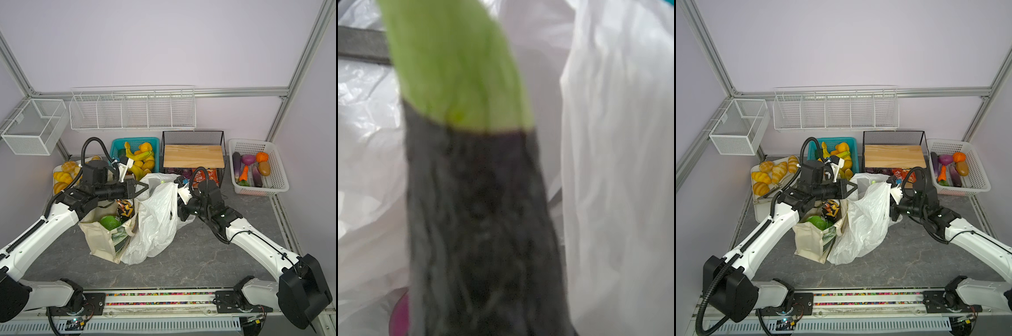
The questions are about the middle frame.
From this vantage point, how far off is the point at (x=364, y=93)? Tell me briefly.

Roughly 11.7 cm from the viewpoint.

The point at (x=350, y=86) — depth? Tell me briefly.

About 11.6 cm.

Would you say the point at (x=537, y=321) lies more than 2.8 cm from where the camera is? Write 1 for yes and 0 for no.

1

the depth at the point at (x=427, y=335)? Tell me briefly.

Somewhere near 6.4 cm.

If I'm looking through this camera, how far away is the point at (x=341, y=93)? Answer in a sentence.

The depth is 11.6 cm.

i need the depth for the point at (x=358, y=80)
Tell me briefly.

11.6 cm.

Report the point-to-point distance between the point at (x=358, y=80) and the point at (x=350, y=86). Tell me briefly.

Just about 0.4 cm.

